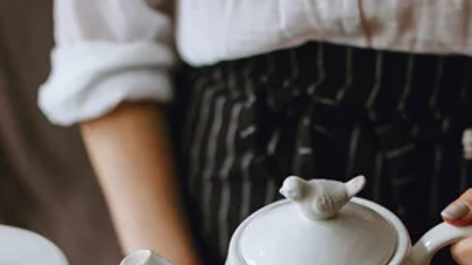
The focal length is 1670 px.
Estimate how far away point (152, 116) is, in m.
1.383
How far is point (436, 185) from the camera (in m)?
1.340
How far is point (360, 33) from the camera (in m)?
1.259
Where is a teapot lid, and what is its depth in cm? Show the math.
Pixel: (318, 236)
Opposite edges: (239, 242), (397, 231)
Size in the image = √((397 - 239)² + (242 - 231)²) = 158 px
Actual size ≈ 9.3 cm
Distance = focal length · actual size / size in the image = 1670 · 9.3 / 158 = 98.3 cm
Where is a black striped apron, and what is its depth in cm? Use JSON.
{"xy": [397, 168], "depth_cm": 133.1}
